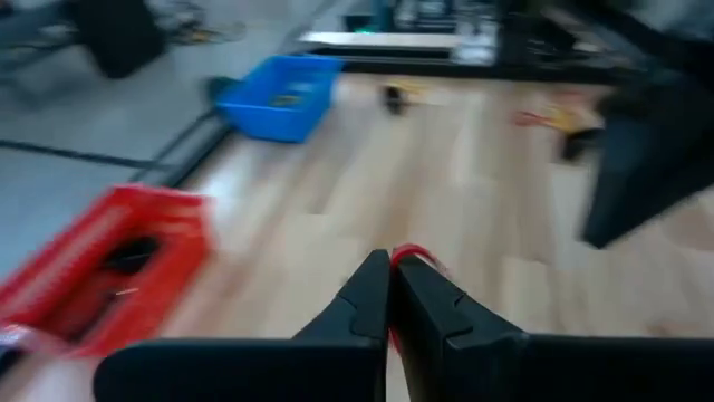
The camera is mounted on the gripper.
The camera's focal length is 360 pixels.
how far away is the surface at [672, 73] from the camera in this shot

roughly 149 mm

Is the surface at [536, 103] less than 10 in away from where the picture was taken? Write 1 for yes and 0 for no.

0

